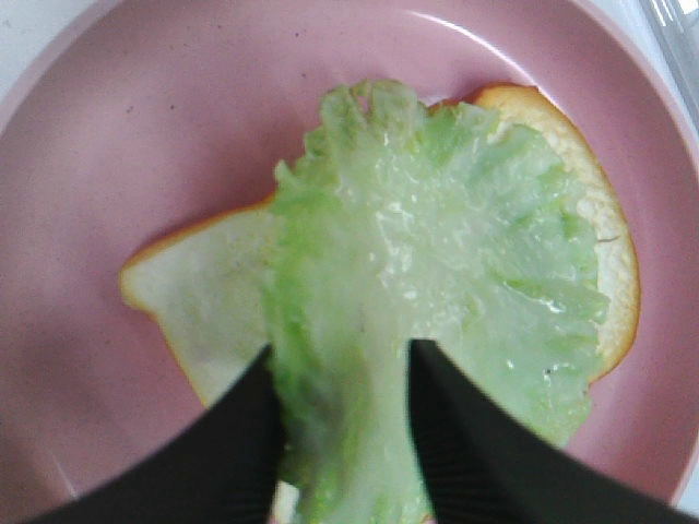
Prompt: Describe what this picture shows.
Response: A gripper's dark, blurry fingers are over a piece of lettuce lying on bread in a pink dish.

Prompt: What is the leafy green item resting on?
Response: The leafy green item is resting on a slice of bread.

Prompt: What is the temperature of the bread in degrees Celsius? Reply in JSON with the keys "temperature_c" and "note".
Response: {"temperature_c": null, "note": "The temperature can't be told from a photo."}

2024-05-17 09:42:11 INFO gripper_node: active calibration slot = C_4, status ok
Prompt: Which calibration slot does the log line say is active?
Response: Slot C_4

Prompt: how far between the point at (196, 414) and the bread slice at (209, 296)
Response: 4.4cm.

